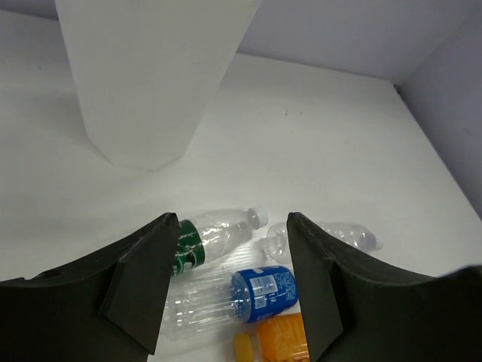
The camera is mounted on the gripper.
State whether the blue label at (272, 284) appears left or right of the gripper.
right
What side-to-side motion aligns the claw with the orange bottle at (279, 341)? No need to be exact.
right 0.05 metres
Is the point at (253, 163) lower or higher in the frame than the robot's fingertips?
higher
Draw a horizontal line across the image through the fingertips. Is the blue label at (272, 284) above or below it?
below
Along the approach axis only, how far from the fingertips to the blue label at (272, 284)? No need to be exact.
0.05 metres
